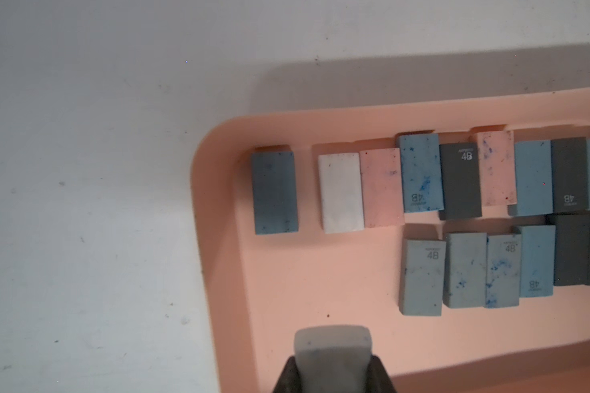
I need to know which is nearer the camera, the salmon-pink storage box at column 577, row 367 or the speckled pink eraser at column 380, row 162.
The speckled pink eraser.
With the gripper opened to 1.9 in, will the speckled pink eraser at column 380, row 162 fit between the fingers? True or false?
True.
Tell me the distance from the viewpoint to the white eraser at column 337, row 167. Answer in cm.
Approximately 16 cm.
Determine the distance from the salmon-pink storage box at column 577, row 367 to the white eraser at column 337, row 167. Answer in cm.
Approximately 22 cm.
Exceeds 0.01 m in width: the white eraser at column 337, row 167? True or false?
True.
